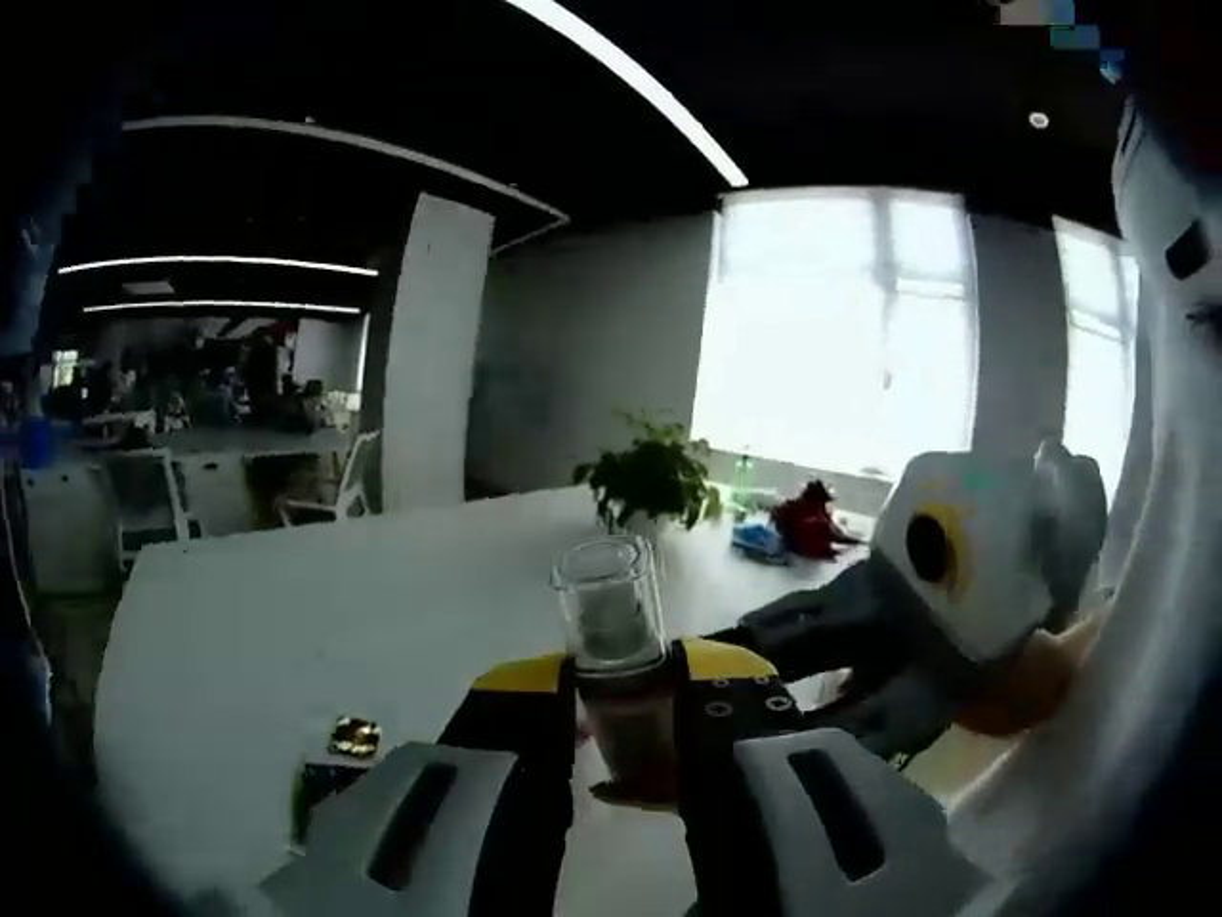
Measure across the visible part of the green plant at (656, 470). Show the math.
True size ~ 37.2 cm
Edge pixels: (573, 470), (707, 470)
Size in pixels = 707 - 573 = 134 px
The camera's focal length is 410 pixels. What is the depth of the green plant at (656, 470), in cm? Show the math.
Depth = focal length * true size / size in pixels = 410 * 37.2 / 134 = 113.8 cm
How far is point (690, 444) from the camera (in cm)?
119.8
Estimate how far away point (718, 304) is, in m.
2.531
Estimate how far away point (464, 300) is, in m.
2.778
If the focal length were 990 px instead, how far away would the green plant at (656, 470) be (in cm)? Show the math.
Depth = focal length * true size / size in pixels = 990 * 37.2 / 134 = 274.8 cm
